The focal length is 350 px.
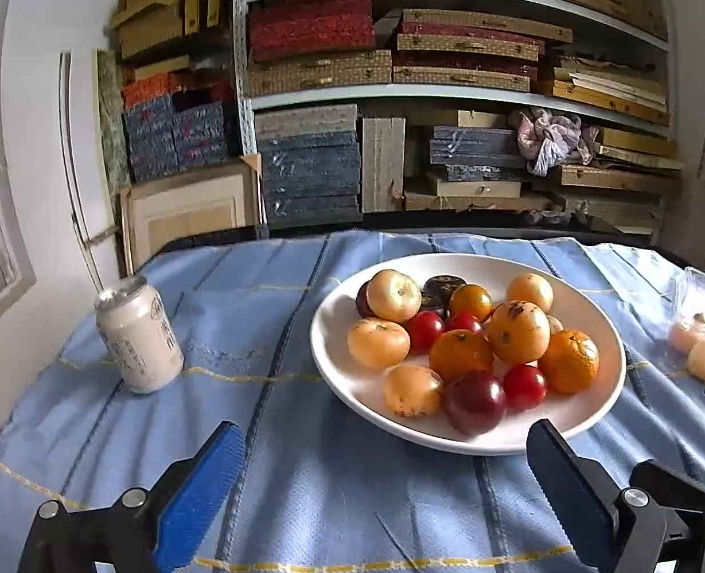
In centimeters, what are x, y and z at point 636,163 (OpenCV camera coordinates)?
(116.1, -56.6, 106.1)

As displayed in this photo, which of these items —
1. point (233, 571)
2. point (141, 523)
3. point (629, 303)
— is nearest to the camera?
point (141, 523)

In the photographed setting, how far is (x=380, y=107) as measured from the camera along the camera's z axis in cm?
128.9

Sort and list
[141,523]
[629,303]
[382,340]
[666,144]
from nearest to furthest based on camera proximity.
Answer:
[141,523]
[382,340]
[629,303]
[666,144]

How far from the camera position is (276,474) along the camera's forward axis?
0.199 metres

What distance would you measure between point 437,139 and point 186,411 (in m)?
1.283

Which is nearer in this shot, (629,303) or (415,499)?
(415,499)

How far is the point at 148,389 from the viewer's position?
26.7 cm

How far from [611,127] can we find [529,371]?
156.8 cm

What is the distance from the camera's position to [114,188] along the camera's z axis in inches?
50.24

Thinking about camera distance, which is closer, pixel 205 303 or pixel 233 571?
pixel 233 571

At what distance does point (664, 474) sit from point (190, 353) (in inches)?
14.14

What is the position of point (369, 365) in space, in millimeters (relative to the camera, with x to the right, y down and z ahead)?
(12, 58, 253)

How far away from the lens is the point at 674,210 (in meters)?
1.124

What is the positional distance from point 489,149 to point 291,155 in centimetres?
77.2

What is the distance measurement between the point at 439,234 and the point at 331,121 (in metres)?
0.921

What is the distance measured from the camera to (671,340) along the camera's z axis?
0.252 meters

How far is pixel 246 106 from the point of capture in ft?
3.949

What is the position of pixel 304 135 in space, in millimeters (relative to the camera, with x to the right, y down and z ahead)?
(-193, -589, 1276)

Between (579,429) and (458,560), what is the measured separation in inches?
4.02

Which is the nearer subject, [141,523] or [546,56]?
[141,523]

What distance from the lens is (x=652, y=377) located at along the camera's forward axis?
0.219 m

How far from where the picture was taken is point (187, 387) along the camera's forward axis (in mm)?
276
